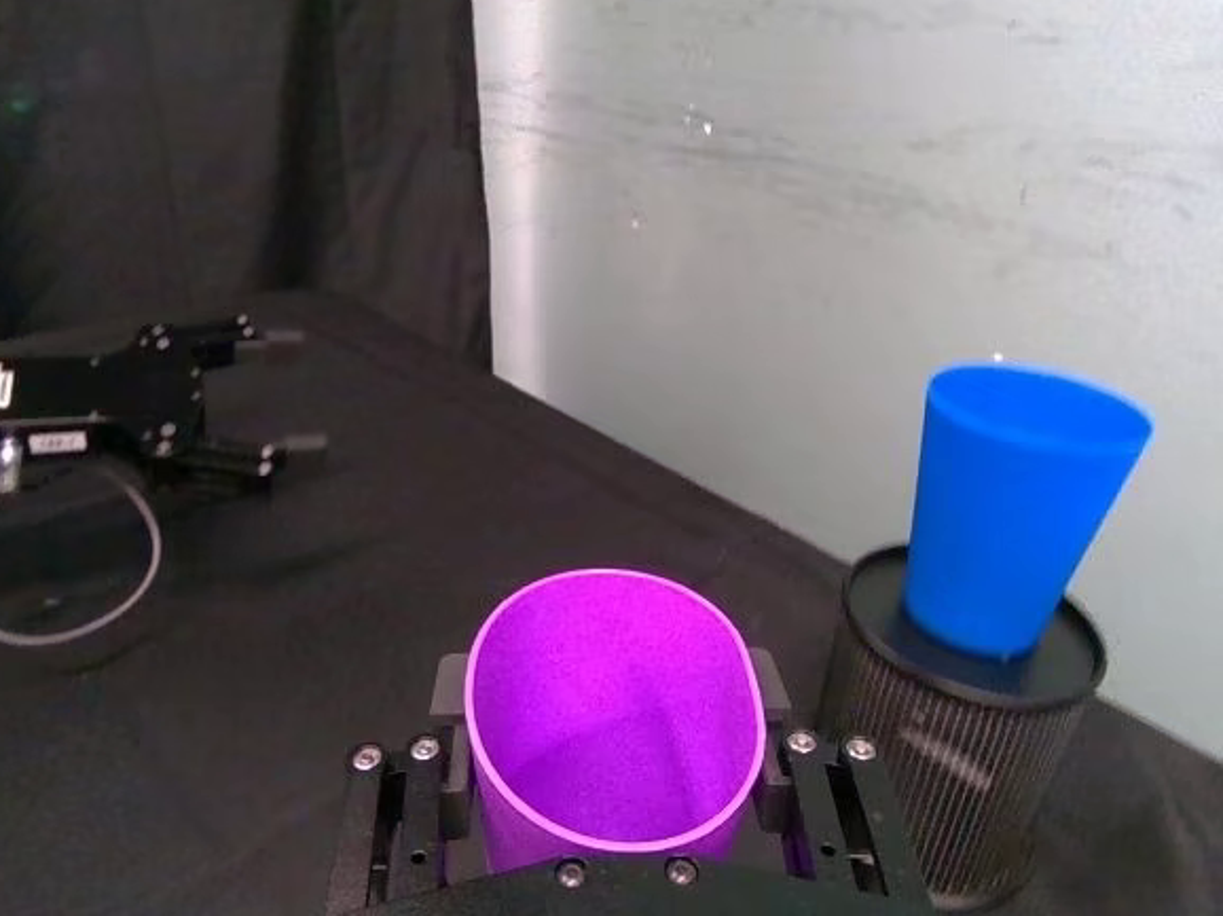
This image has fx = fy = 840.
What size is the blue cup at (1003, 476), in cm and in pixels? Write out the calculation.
Physical size ≈ 9.6 cm
Opposite edges: (923, 626), (1058, 375)
Size in the image = √((1058 - 923)² + (626 - 375)²) = 285 px
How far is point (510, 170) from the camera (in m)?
1.05
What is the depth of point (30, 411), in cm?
35.1
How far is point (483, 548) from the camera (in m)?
0.48
